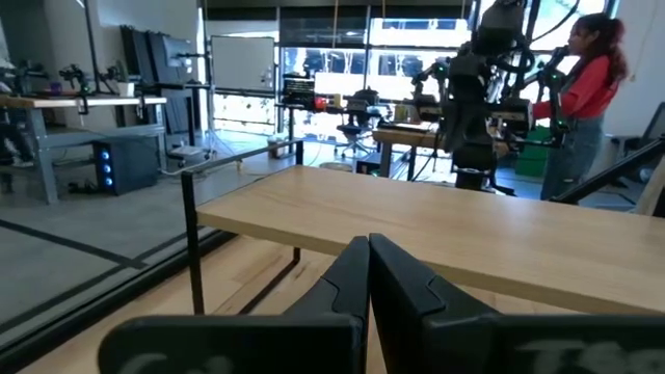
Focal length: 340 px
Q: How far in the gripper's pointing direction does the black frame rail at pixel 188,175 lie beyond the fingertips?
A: 0.163 metres or so.
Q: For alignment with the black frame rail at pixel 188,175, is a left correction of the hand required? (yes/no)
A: Yes
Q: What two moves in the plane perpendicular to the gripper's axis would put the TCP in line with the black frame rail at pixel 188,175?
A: Move 0.131 metres to the left and 0.026 metres down.
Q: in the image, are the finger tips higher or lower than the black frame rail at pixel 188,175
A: In the image, the finger tips appear lower than the black frame rail at pixel 188,175.
